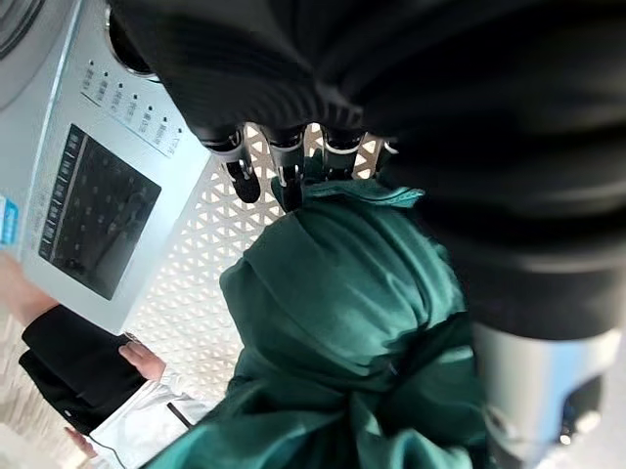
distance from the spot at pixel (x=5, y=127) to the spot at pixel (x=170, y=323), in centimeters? 23.5
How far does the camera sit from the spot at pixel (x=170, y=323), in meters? 0.337
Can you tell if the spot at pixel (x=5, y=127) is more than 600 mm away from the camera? No
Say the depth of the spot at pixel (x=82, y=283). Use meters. 0.338
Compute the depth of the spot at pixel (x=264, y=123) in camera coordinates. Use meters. 0.092
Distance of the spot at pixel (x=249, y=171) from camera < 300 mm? Yes
